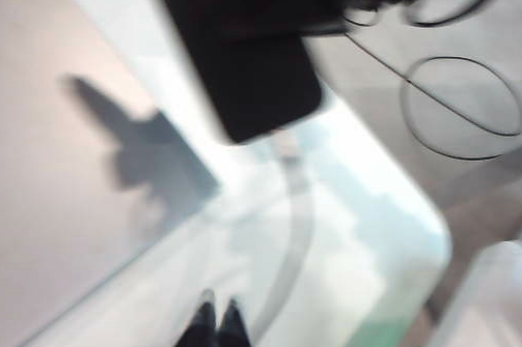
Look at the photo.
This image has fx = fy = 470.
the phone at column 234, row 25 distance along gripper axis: 22 cm
